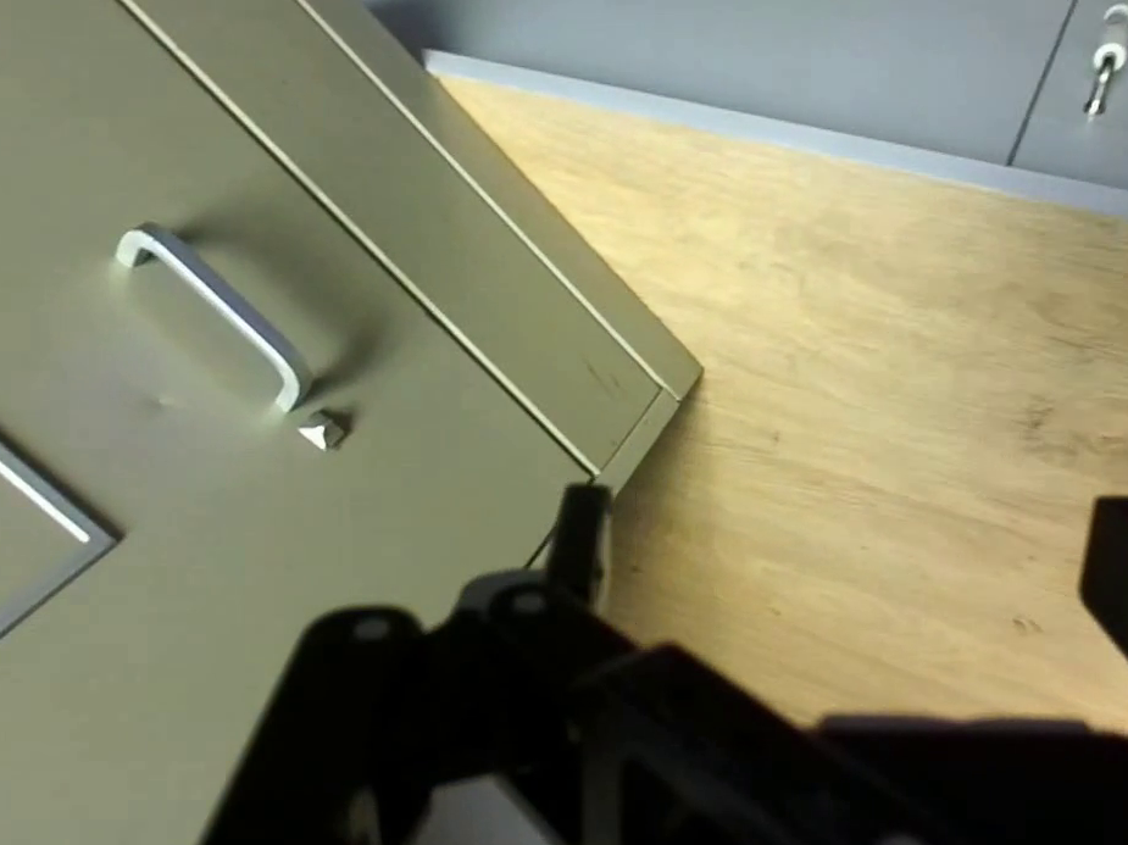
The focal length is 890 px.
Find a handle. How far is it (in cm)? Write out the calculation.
Position in the image: (148, 242)
Opposite edges: (129, 231), (305, 392)
Apparent size = √((305 - 129)² + (392 - 231)²) = 239 px
Physical size ≈ 9.7 cm
Depth = focal length × physical size / apparent size = 890 × 9.7 / 239 = 36.1 cm
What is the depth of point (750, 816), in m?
0.075
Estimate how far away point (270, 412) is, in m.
0.399
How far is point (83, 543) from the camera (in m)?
0.336
